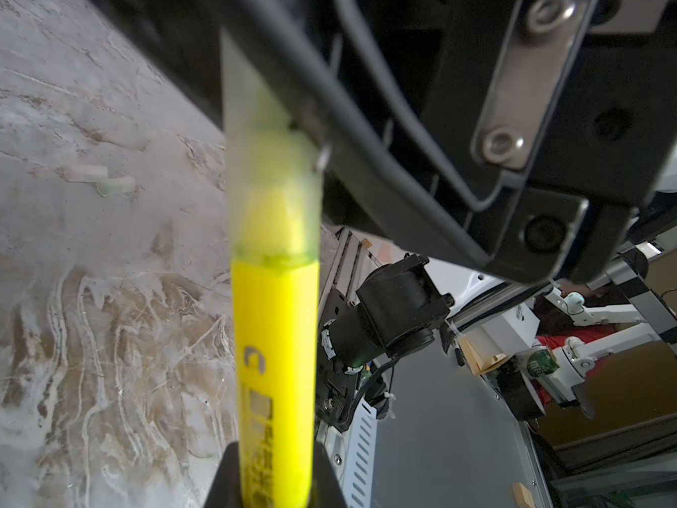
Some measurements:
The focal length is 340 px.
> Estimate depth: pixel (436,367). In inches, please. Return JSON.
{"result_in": 25.7}
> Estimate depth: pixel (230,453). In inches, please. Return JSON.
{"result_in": 2.7}
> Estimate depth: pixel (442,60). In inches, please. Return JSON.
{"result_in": 3.1}
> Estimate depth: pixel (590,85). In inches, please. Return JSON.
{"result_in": 3.3}
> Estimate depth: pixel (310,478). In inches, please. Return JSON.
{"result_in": 2.7}
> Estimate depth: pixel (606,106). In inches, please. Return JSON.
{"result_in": 3.3}
